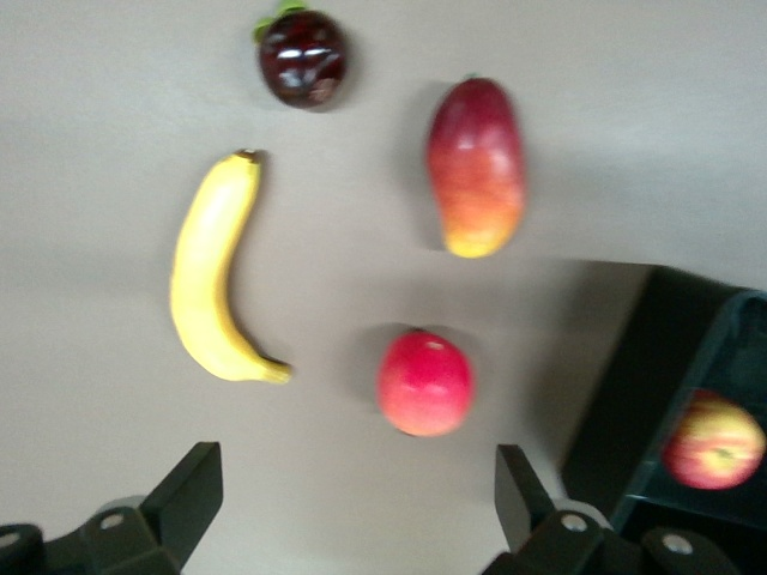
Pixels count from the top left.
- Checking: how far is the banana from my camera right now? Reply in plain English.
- It's roughly 34.9 cm from the lens.
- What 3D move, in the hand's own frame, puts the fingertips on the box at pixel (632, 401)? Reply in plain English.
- You'd move 20.1 cm right, 4.0 cm down and 19.3 cm forward.
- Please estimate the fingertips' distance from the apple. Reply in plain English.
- About 33.1 cm straight-line.
